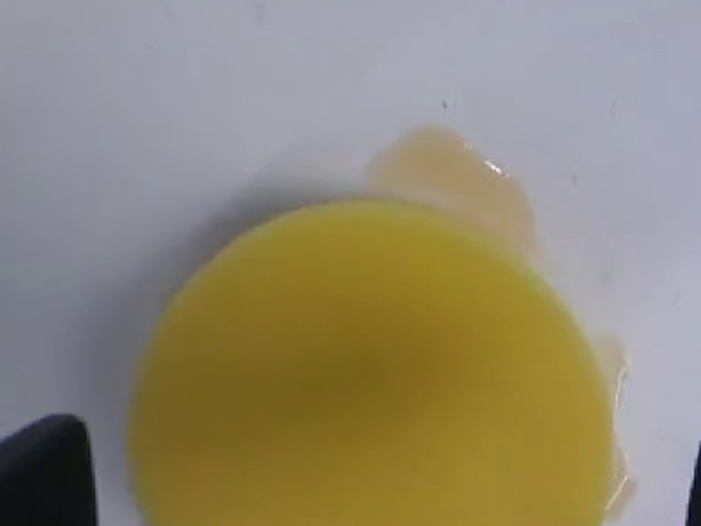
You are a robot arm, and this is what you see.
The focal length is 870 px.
Prompt: Give me the range from the camera to the spill at pixel [452, 180]. Answer in centimetres. No need to be exact. Just the number.
Response: 20

Prompt: For this image, determine the depth of the sponge at pixel [373, 433]. Answer in centimetres. No need to be exact. Just the number.
Response: 17

Prompt: Next, the distance between the sponge at pixel [373, 433] and the spill at pixel [452, 180]. Answer in centimetres. No need to be exact. Just the number.
Response: 6

Prompt: Based on this photo, what's the distance between the spot at pixel [431, 278] and the spot at pixel [548, 85] (centimetres)? No need to be exact. Just the number.
Response: 6

Prompt: Give the depth of the spot at pixel [431, 278] relative to the camera. Answer in centimetres. No need to be exact. Just the number.
Response: 17

Prompt: Find the distance between the spot at pixel [580, 258] and the camera. Answer in centimetres. No need to be exact. Just the number.
Response: 19

Prompt: Estimate the camera's range to the spot at pixel [548, 85]. Answer in centimetres. No need to be exact. Just the number.
Response: 19

Prompt: What's the camera depth reading for the spot at pixel [64, 516] (centimetres)? No need to be exact. Just the number.
Response: 10

